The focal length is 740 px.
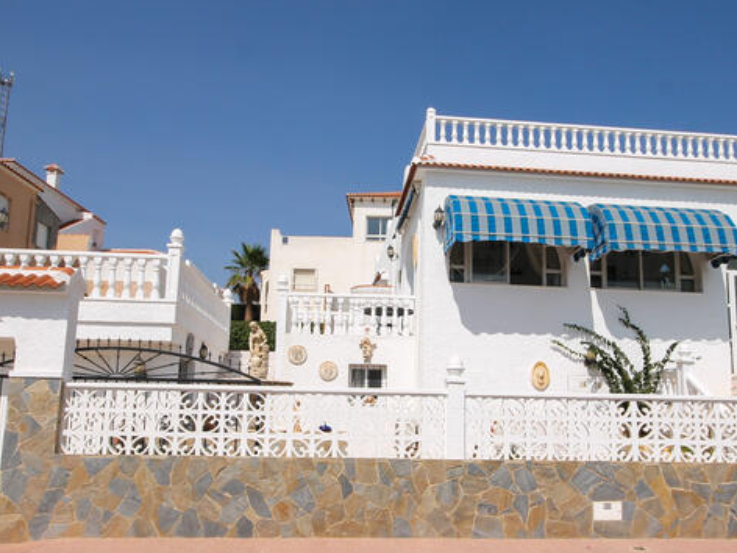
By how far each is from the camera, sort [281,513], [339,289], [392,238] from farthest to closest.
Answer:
[339,289]
[392,238]
[281,513]

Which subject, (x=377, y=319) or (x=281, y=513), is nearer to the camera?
(x=281, y=513)

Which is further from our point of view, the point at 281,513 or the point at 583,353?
the point at 583,353

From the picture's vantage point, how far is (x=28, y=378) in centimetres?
955

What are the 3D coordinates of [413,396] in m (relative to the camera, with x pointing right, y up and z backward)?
(0.61, -1.62, -10.03)

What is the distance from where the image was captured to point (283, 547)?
902 cm

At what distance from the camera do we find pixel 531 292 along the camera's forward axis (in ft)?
53.3

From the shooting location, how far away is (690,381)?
1488 centimetres

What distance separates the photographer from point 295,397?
9.99 m

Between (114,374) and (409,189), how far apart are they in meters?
8.47

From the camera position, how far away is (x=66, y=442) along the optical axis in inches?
381

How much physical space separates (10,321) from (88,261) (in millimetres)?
4248

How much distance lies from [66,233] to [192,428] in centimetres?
2646

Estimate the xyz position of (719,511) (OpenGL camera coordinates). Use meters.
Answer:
(4.71, -3.16, -9.93)

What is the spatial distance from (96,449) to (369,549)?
3777 millimetres

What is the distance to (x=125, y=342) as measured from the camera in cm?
1425

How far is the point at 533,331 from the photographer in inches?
635

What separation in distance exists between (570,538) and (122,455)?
5932 mm

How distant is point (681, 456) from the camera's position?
33.1ft

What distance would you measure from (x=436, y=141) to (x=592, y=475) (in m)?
9.04

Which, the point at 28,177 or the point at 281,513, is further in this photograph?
the point at 28,177

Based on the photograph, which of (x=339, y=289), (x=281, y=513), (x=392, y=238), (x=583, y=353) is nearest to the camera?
(x=281, y=513)

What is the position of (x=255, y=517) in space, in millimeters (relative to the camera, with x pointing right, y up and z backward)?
(-1445, -3083, -9478)
